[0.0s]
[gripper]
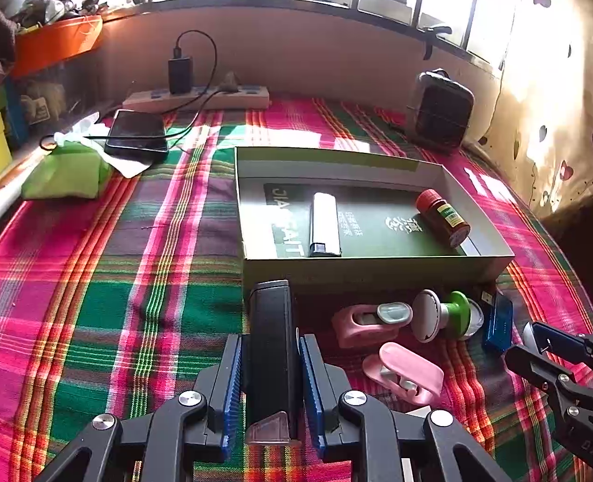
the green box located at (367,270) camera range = 177 mm
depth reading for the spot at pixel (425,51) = 496 mm
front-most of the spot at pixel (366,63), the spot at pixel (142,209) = The spot at pixel (142,209)
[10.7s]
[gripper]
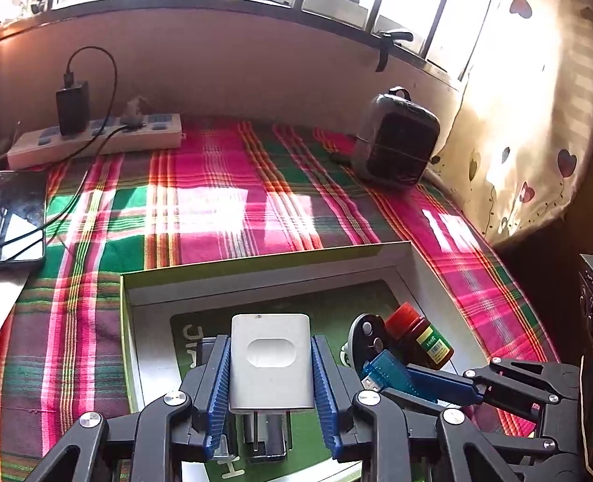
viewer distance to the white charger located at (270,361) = 101 mm
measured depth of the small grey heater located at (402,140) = 365 mm
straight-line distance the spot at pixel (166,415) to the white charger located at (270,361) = 47 mm
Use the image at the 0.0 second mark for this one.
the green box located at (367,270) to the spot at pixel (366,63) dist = 544 mm
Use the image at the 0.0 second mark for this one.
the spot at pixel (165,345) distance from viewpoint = 146 mm
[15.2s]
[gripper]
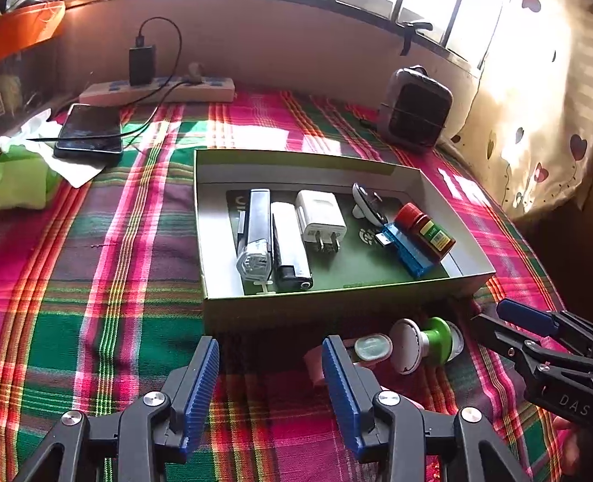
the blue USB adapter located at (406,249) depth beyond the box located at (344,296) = 72 mm
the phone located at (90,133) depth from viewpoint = 236 mm
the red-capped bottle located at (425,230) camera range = 234 mm
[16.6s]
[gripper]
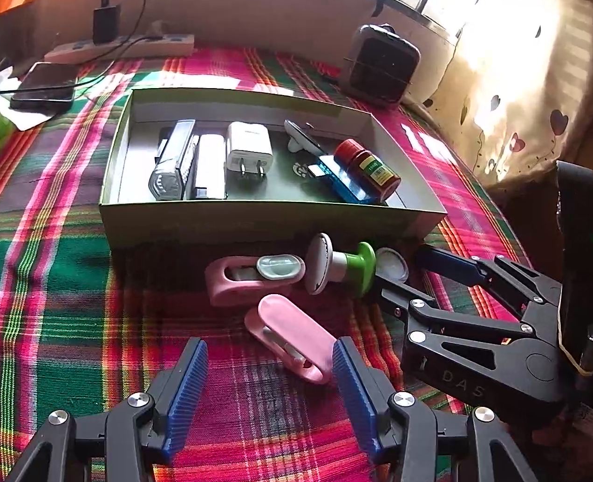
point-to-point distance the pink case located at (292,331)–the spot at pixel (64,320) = 116 mm
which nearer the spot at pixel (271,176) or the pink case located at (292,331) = The pink case located at (292,331)
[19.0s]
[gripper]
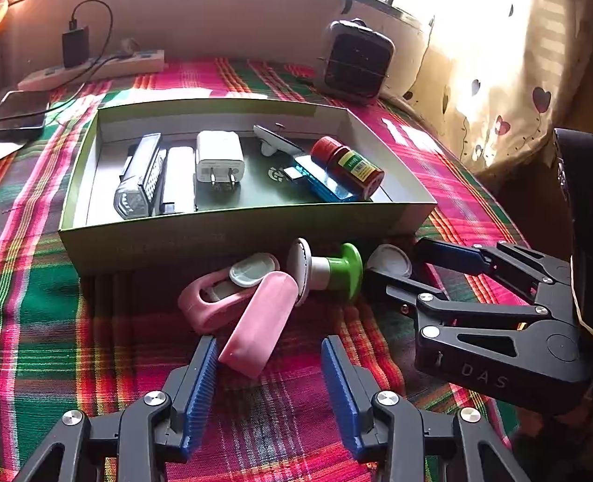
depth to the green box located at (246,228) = 143 mm
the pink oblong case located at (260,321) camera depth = 109 mm
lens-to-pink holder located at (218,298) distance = 118 mm
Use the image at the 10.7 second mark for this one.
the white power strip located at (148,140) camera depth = 318 mm
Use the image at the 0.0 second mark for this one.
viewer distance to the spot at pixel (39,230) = 192 mm
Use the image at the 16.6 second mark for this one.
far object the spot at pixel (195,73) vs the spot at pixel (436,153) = The spot at pixel (436,153)
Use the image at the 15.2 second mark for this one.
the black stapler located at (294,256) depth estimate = 193 mm
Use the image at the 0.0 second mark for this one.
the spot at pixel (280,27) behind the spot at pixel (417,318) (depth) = 289 mm
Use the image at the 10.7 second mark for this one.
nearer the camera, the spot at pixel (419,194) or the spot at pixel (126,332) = The spot at pixel (126,332)
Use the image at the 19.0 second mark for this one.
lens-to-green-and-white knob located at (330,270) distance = 141 mm
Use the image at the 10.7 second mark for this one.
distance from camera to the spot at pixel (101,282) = 173 mm
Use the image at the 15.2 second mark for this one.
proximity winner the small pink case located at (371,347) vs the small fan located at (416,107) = The small pink case
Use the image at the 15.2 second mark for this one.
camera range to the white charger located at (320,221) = 211 mm
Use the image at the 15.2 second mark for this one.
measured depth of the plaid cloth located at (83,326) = 128 mm
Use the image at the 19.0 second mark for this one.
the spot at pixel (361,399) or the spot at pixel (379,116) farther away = The spot at pixel (379,116)
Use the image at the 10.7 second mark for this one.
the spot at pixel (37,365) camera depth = 114 mm
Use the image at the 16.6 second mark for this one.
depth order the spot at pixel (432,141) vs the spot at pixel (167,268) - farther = The spot at pixel (432,141)
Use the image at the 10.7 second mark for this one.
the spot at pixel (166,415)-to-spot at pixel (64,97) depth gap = 176 mm
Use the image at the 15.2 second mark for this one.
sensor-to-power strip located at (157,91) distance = 360 mm
